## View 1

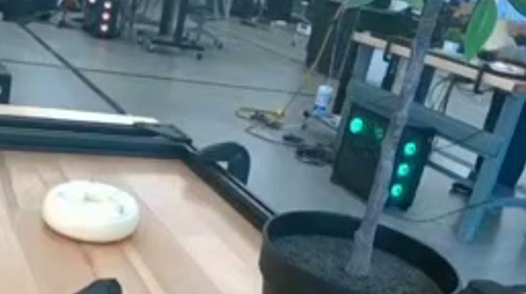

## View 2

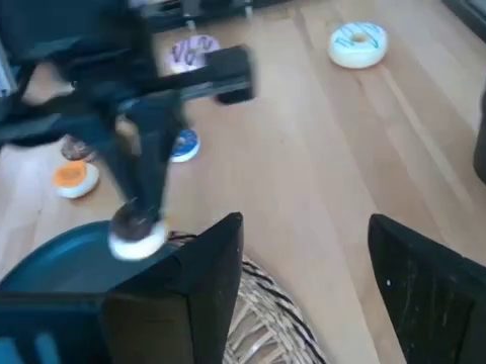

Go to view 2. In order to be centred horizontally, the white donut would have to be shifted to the left.
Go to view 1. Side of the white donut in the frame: left.
